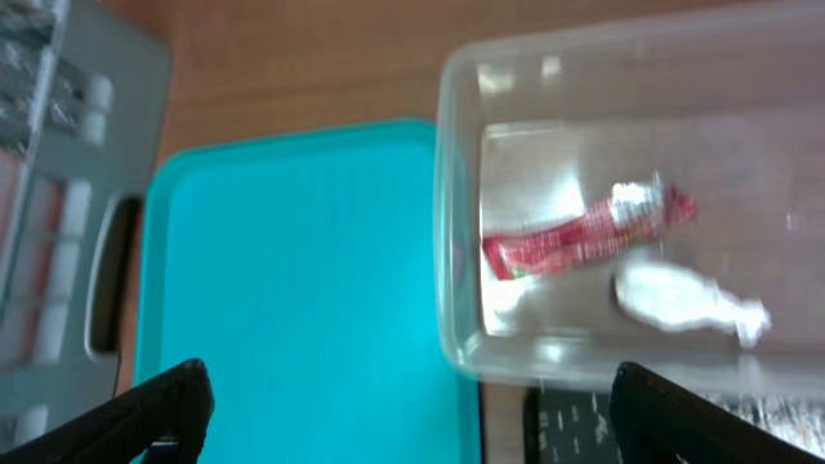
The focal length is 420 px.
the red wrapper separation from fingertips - 209 mm.
